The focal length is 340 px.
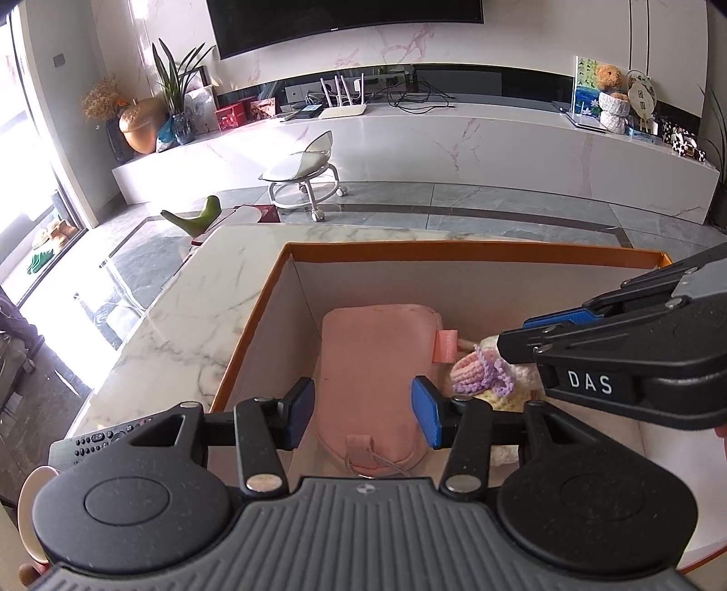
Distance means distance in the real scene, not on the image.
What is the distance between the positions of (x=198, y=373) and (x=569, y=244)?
342 millimetres

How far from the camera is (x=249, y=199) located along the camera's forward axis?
1494 millimetres

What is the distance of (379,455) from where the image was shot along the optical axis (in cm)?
19.7

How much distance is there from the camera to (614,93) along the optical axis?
34.83 inches

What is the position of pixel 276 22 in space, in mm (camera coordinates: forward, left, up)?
(1057, 387, 1217)

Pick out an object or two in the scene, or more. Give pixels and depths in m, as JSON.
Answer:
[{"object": "pink zip pouch", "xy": [376, 368], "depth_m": 0.224}]

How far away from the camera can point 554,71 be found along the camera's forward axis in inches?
40.45

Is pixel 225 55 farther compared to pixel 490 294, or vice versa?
pixel 225 55

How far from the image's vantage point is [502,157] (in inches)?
46.33

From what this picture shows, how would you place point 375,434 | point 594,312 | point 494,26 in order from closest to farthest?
point 594,312, point 375,434, point 494,26

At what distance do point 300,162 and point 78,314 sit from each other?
3.976ft

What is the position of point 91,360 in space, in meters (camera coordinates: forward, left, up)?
(0.945, 1.021, -0.211)

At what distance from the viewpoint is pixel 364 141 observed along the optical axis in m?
1.29

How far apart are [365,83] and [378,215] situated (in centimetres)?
65.0

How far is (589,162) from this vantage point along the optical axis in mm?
1052

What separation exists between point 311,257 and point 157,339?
0.25 metres

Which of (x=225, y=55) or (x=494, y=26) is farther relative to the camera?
(x=225, y=55)

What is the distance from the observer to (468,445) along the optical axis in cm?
7.5
